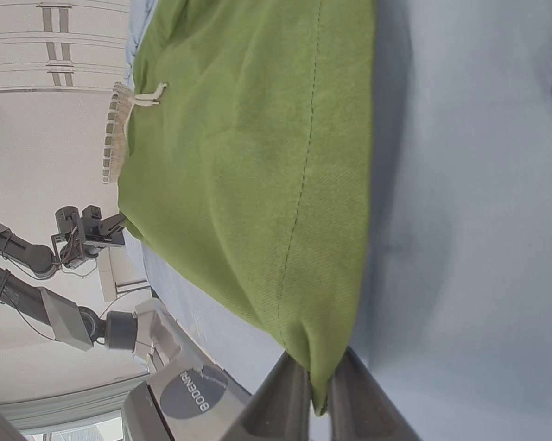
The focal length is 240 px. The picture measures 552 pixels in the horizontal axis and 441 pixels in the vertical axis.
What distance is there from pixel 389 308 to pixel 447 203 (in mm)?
39

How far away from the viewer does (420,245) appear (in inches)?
2.41

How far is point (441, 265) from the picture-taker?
5.6cm

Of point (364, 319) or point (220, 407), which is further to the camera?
point (220, 407)

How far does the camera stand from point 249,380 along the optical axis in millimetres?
171

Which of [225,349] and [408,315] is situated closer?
[408,315]

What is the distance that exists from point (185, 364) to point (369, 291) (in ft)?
0.940

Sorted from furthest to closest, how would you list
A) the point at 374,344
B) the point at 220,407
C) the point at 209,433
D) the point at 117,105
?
the point at 117,105 → the point at 220,407 → the point at 209,433 → the point at 374,344

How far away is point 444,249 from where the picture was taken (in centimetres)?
5.6

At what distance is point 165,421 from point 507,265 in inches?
11.21

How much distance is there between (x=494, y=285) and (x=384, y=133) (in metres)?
0.054

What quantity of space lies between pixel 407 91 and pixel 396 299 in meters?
0.065

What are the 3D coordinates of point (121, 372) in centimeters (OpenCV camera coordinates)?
(-236.7, 220.1, 292.9)

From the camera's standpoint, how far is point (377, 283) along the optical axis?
0.074 m

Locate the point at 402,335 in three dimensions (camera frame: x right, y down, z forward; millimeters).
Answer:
(40, 38, 67)

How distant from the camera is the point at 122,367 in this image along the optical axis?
9.687 feet

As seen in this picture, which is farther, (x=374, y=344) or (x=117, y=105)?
(x=117, y=105)

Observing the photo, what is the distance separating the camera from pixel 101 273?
2.761 metres

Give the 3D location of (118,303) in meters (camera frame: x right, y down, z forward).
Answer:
(-2.216, 1.127, 2.983)

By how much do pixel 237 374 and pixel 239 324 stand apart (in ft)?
0.200

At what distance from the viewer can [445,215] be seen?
0.055m

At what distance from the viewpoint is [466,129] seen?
48mm

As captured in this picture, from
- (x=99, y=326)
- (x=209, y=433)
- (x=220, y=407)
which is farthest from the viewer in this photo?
(x=99, y=326)
